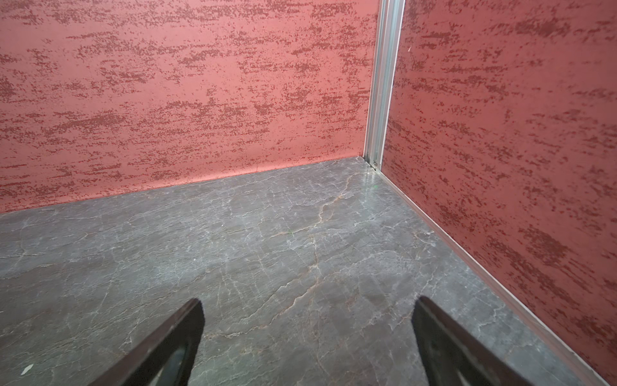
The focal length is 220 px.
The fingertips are 12.3 cm off the tabletop.
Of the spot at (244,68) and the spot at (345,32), the spot at (244,68) is lower.
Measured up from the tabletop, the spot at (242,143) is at 5.1 cm.
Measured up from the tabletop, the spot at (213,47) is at 21.4 cm.
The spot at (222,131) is 8.0 cm above the tabletop.
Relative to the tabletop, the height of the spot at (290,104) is 11.3 cm.
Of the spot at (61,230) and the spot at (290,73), the spot at (290,73) is higher.
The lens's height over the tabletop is 21.6 cm.
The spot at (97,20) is 25.2 cm above the tabletop.
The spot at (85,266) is 0.0 cm above the tabletop.
